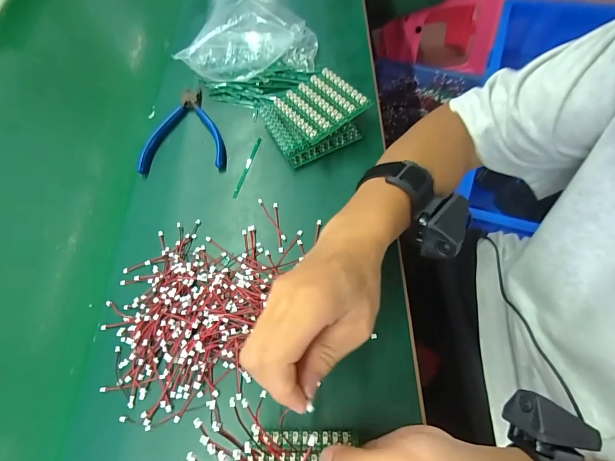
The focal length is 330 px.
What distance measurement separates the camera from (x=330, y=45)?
1.581ft

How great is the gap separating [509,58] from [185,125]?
932mm

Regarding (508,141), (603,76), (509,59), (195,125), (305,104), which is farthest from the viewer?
(509,59)

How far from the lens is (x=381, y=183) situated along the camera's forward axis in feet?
0.93

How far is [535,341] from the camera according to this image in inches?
14.93

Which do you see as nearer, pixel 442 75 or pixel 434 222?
pixel 434 222

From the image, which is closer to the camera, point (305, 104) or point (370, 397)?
point (370, 397)

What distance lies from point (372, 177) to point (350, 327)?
0.14 m

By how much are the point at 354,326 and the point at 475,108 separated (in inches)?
10.01

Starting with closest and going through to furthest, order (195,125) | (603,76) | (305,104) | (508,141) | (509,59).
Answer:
(603,76) < (508,141) < (305,104) < (195,125) < (509,59)

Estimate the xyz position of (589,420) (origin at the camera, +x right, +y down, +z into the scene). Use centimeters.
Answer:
(28.7, 19.3, 33.6)

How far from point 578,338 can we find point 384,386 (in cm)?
20.6

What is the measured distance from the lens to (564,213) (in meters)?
0.30

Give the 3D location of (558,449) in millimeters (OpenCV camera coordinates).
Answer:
(179, 156, 235)

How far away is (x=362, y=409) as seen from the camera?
271 mm

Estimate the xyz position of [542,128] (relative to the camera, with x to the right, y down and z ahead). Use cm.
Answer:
(19.9, -8.7, 27.9)

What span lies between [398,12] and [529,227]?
820 millimetres

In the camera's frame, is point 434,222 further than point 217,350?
No

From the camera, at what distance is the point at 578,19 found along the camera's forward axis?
2.803 feet

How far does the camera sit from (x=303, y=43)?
1.508 ft

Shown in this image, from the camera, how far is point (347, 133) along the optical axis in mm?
382

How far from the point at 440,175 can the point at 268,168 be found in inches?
7.44

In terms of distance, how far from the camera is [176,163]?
403 mm
